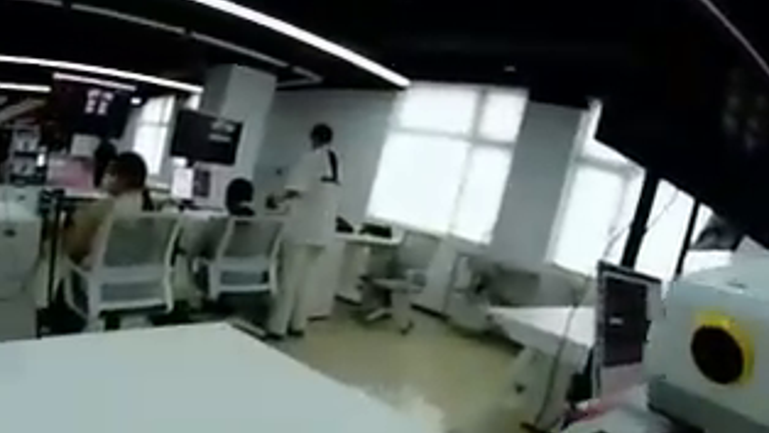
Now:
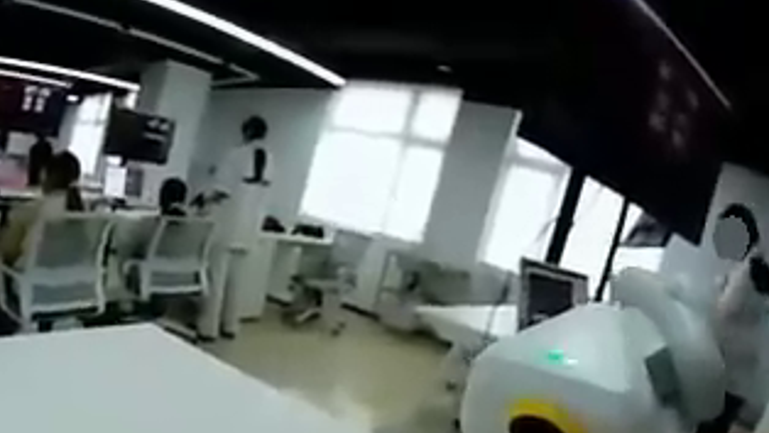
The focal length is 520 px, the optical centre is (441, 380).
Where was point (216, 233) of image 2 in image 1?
[287, 233]
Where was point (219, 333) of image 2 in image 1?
[287, 332]
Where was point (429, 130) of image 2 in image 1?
[496, 132]
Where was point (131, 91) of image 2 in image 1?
[194, 94]
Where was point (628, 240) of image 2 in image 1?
[698, 243]
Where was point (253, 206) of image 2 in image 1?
[326, 206]
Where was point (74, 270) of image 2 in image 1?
[142, 269]
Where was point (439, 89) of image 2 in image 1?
[505, 90]
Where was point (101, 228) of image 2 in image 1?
[170, 228]
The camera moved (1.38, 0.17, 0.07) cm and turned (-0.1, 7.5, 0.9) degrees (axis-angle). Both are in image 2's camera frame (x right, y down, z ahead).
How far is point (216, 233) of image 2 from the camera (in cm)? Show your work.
Match in image 1: (287, 233)
Lens distortion: too large to triangulate
Depth ~ 308.9 cm
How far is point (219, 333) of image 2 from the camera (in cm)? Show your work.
Match in image 1: (287, 332)
Lens distortion: too large to triangulate
Depth ~ 359.5 cm
